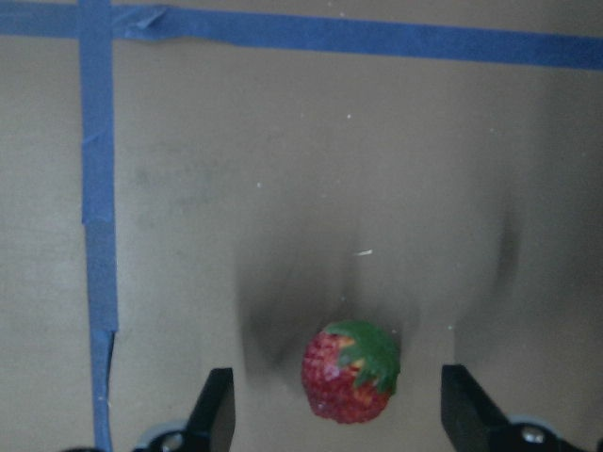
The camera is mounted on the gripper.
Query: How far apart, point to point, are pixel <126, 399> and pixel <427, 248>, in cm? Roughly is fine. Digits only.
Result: 12
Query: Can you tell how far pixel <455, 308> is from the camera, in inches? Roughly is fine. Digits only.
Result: 6
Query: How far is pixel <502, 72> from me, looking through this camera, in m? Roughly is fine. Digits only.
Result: 0.14
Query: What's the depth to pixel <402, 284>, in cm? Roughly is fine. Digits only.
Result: 16
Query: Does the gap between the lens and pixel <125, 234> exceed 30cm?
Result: no
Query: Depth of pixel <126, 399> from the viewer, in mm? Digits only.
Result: 160
